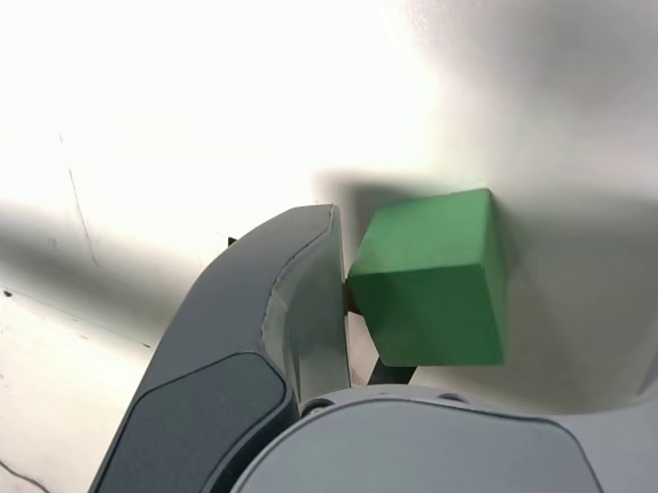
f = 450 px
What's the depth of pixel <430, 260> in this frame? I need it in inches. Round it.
roughly 5 in
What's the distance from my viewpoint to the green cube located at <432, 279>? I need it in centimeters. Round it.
roughly 12 cm
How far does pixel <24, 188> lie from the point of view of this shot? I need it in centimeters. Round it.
roughly 22 cm
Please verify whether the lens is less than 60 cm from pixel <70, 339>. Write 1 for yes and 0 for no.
1
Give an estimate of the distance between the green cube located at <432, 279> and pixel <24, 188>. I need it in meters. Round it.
roughly 0.21 m
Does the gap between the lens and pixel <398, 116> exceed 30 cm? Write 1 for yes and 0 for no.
0
